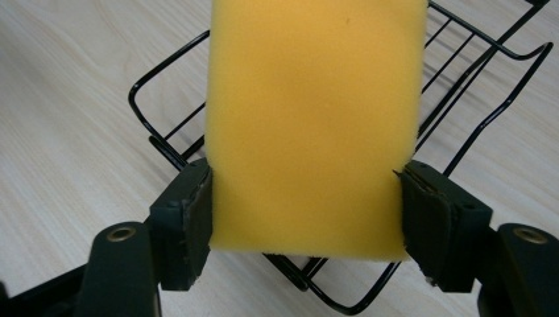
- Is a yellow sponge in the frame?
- Yes.
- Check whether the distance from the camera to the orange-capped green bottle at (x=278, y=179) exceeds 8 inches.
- I don't see an orange-capped green bottle.
